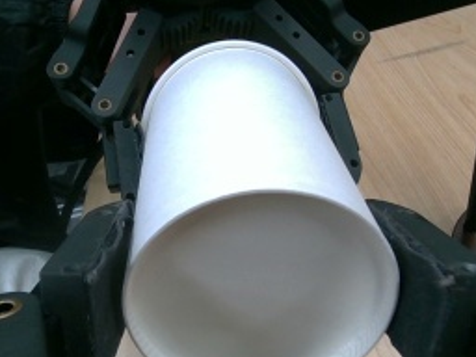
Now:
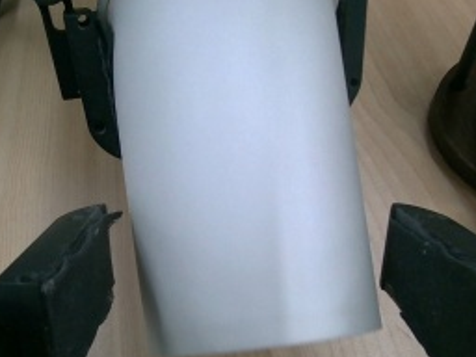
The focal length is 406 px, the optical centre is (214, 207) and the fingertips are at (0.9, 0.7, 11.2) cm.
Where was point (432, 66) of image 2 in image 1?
[450, 206]
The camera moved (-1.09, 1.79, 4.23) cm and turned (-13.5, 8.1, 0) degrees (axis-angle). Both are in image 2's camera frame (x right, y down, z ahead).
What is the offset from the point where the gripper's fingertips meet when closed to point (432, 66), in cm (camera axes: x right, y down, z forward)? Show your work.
Match in image 1: (450, 206)
Lens distortion: small
With the camera's turn undone = (450, 206) rotated by (13.5, -8.1, 0) degrees = (384, 112)
Disparity in x = 384 - 432 = -48 px
Pixels from centre = 384 - 214 = 170 px
Depth = (focal length * move right - pixels from centre * move ahead) / disparity = (406 * (-1.09) - 170 * 4.23) / (-48) = (-442.54 - 719.1) / (-48) = -1161.64 / (-48) = 24.2 cm
Right of the camera = (x - centre x) * depth / focal length = (432 - 214) * 24.2 / 406 = 13.0 cm
Down from the camera = (y - centre y) * depth / focal length = (66 - 207) * 24.2 / 406 = -8.4 cm
From the fingertips = (right, down, depth) - fingertips = (13.0, -8.4, 24.2) - (0.9, 0.7, 11.2) = (12.1, -9.1, 13.0) cm
Between the fingers? no
